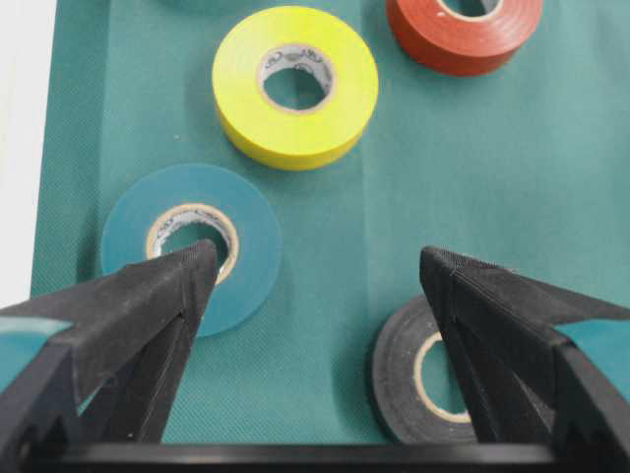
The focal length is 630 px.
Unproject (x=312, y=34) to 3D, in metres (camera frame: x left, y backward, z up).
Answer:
(-0.003, -0.286, 0.090)

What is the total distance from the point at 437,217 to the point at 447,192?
1.4 centimetres

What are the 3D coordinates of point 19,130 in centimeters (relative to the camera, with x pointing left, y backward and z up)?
(10.8, -23.6, 3.8)

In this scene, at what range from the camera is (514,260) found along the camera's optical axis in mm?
286

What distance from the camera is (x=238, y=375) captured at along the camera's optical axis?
0.258 metres

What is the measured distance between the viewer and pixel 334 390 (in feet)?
0.855

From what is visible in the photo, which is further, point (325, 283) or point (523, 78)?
point (523, 78)

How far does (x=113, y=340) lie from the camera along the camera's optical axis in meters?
0.107

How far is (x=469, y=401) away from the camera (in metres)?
0.138

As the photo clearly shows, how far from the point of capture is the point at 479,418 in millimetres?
131

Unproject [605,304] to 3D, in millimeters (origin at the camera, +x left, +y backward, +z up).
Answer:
(-52, -108, -13)

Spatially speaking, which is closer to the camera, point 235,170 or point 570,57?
point 235,170

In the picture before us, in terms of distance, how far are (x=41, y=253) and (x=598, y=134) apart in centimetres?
26.7

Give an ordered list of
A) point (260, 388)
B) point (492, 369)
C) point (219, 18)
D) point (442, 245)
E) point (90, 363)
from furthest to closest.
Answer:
point (219, 18)
point (442, 245)
point (260, 388)
point (492, 369)
point (90, 363)

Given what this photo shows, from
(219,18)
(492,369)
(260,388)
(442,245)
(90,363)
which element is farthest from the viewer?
(219,18)

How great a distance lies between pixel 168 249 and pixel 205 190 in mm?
31

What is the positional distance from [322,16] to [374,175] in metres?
0.077

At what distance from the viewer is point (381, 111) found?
301mm

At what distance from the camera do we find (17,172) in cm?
23.1

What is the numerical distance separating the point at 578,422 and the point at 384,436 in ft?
0.587

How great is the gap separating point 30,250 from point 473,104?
0.211 m

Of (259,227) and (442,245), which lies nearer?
(259,227)

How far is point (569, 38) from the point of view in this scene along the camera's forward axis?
324 millimetres
